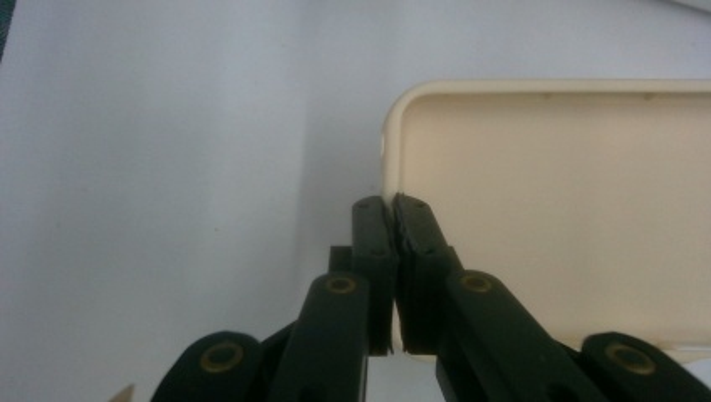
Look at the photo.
1. What's the distance to the surface at (29, 188) from the camera position? [metres] Tell me briefly.
About 0.131 metres.
2. What is the depth value of the surface at (369, 17)? [metres] Tell me briefly.
Approximately 0.168 metres.
3. For this image, determine the depth of the surface at (485, 280). [metres] Answer in a sentence.
The depth is 0.070 metres.
4. Give me the depth of the surface at (555, 188). [metres] Answer in a sentence.
The depth is 0.099 metres.
